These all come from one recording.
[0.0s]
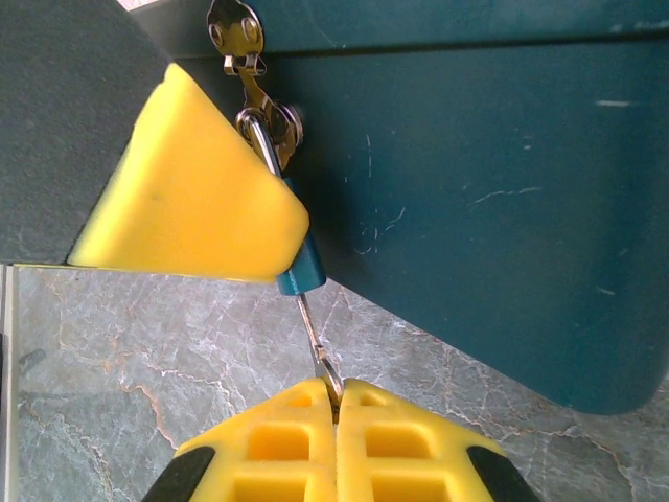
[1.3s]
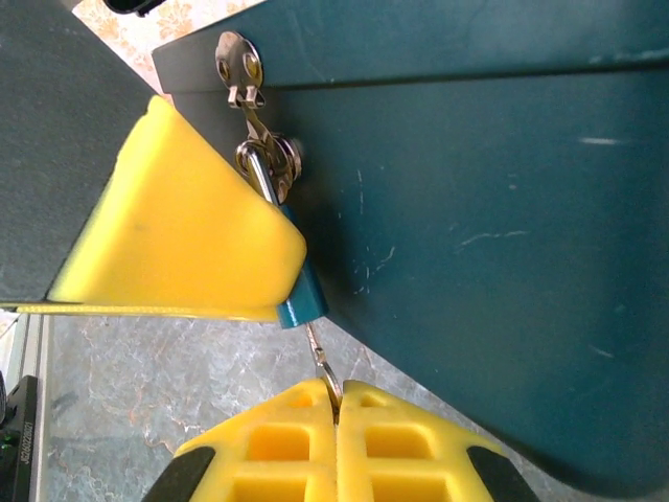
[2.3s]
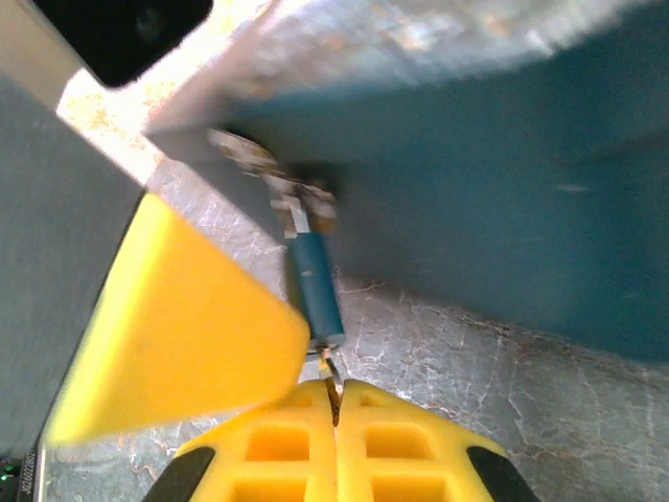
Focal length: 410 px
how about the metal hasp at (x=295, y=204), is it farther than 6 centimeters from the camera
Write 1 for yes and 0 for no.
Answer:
1
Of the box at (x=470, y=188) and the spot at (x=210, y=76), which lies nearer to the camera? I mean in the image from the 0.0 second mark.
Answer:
Closer: the box at (x=470, y=188)
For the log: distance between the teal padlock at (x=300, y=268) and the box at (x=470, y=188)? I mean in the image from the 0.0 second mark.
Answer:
Roughly 4.1 centimeters.
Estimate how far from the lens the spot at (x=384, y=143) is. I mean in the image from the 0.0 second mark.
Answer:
7.2 centimeters, roughly.
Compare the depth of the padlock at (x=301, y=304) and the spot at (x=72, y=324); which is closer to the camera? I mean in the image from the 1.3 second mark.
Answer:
The padlock at (x=301, y=304), it seems.
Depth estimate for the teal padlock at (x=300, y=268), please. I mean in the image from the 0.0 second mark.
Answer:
The depth is 8.9 centimeters.
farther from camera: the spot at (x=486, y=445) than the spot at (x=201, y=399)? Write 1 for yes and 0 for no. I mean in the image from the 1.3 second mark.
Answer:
0
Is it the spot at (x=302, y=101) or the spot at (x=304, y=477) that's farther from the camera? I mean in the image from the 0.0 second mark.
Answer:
The spot at (x=302, y=101), it's more distant.
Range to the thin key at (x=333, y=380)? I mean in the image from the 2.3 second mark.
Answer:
That's 8.9 centimeters.
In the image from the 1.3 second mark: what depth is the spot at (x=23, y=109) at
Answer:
It's roughly 6.2 centimeters from the lens.
